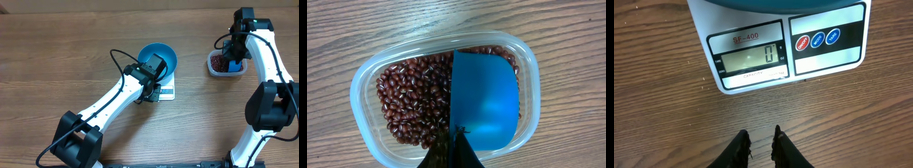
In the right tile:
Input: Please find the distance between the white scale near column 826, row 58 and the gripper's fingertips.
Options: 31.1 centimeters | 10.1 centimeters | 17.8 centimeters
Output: 10.1 centimeters
